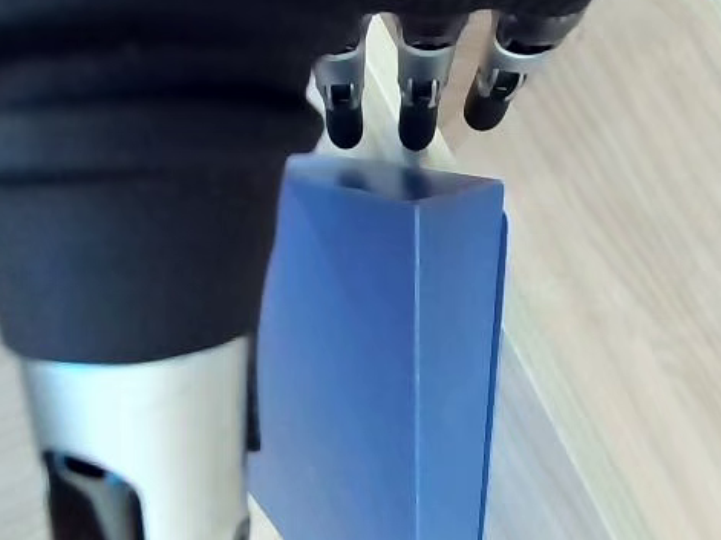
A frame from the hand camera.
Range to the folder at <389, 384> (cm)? 14.4cm
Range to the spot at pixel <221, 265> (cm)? 6.3cm
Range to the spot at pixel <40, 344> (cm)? 6.0cm
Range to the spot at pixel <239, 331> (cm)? 6.9cm
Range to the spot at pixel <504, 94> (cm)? 14.9cm
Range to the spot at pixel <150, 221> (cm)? 5.5cm
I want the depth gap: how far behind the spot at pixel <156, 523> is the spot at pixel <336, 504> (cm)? 13.2cm
